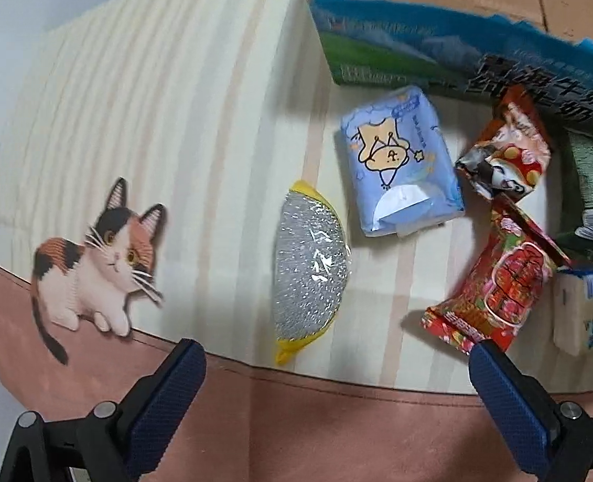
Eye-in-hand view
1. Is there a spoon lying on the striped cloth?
No, there isn't.
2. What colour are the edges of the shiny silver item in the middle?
Yellow
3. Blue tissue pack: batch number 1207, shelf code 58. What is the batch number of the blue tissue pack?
The blue tissue pack's batch number is 1207.
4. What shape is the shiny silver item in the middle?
A half-moon, or crescent-like shape
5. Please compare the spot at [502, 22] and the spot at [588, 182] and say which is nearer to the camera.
spot at [502, 22]
